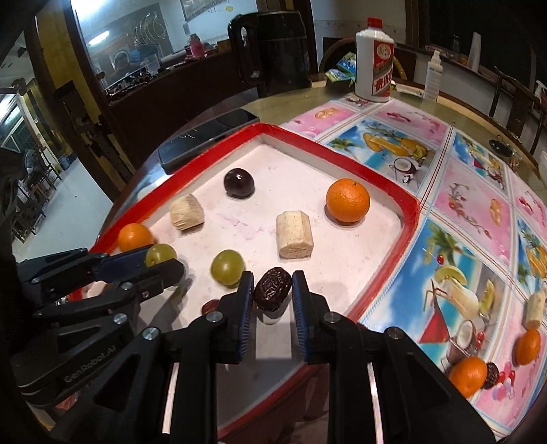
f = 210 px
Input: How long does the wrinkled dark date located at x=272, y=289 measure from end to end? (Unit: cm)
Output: 2.6
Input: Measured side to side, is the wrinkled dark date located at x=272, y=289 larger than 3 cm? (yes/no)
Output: no
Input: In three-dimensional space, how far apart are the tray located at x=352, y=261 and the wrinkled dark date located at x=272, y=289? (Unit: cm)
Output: 7.3
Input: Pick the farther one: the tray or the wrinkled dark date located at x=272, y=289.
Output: tray
